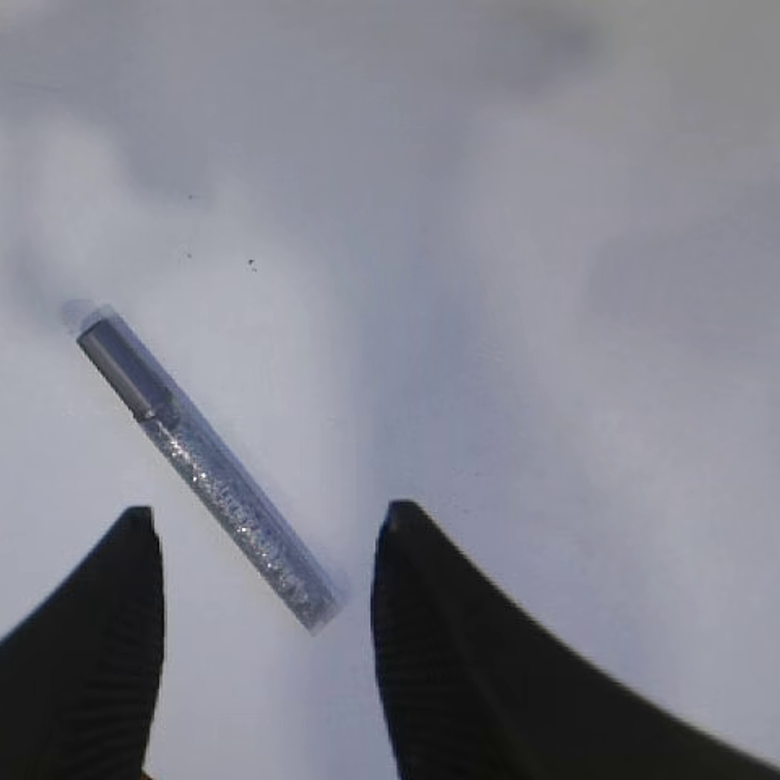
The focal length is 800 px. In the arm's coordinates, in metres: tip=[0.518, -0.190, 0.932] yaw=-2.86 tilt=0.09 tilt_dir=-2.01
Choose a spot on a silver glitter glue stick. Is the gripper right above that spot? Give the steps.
Silver glitter glue stick: at (163, 410)
Where the gripper would land: (232, 286)
Offset right in the image: about -0.023 m
Offset up in the image: about -0.035 m
Image right, in the arm's axes = (cos(yaw), sin(yaw)) = (cos(-2.86), sin(-2.86)) = (-0.961, -0.278)
Image up, in the arm's axes = (-sin(yaw), cos(yaw)) = (0.278, -0.961)
Move = offset right * image right + offset up * image up = -0.023 * (-0.961, -0.278) + (-0.035) * (0.278, -0.961) = (0.012, 0.040) m
New position = tip + move = (0.518, -0.190) + (0.012, 0.040) = (0.530, -0.150) m
Length of the move = sqrt(0.012^2 + 0.040^2) = 0.042 m
Lined up (within 0.02 m)? 0.042 >= 0.02, so no
